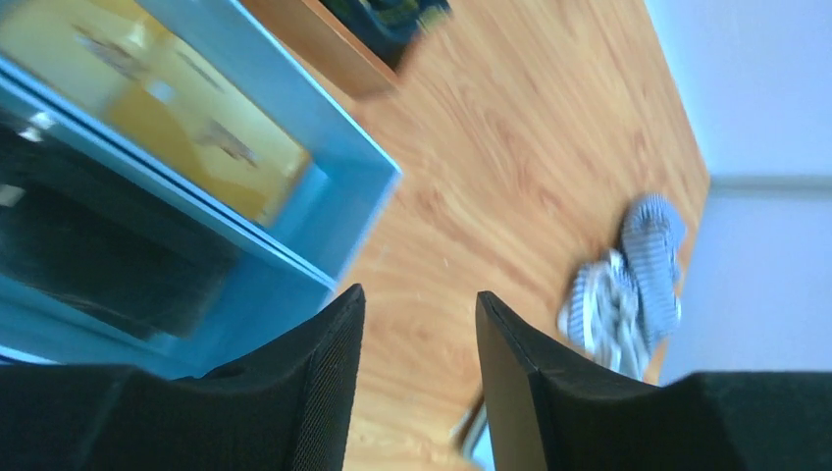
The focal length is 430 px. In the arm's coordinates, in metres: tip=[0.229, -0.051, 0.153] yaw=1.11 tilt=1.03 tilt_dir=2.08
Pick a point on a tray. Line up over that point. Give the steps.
Tray: pixel (329, 163)
Where the gripper would land: (314, 265)
Gap right in the image ≈ 0.038 m
Gap up in the image ≈ 0.054 m
Image right, in the arm's axes = (cos(yaw), sin(yaw)) = (cos(1.11), sin(1.11)) = (0.445, 0.896)
Image up, in the arm's axes = (-sin(yaw), cos(yaw)) = (-0.896, 0.445)
Move = gap right × image right + gap up × image up = 0.038 × (0.445, 0.896) + 0.054 × (-0.896, 0.445) = (-0.031, 0.058) m
New position = tip + move = (0.229, -0.051) + (-0.031, 0.058) = (0.198, 0.007) m
Length of the move = √((-0.031)² + 0.058²) = 0.066 m
Lined up before the move (within 0.02 m)? 0.066 ≥ 0.02, so no
